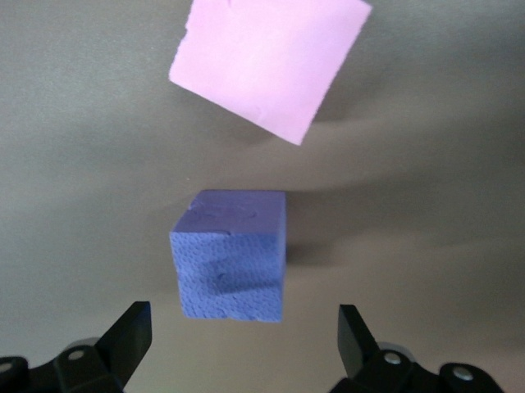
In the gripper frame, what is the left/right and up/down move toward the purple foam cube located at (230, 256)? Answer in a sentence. The move is 7 mm left and 33 mm up.
